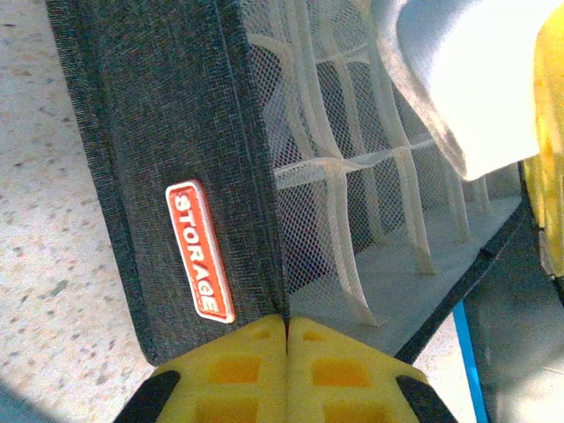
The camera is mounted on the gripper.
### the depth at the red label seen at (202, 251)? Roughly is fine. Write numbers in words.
One hundred eight millimetres

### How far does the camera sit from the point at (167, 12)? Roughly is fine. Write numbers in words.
Ninety-eight millimetres

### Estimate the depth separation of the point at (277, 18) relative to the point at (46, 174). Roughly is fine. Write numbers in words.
Sixty-six millimetres

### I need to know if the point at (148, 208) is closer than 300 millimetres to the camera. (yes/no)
Yes

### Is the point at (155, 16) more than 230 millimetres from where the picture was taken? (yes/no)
No

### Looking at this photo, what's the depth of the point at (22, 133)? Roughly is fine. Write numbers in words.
One hundred thirty-five millimetres

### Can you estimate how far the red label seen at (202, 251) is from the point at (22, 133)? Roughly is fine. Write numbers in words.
Ninety-four millimetres

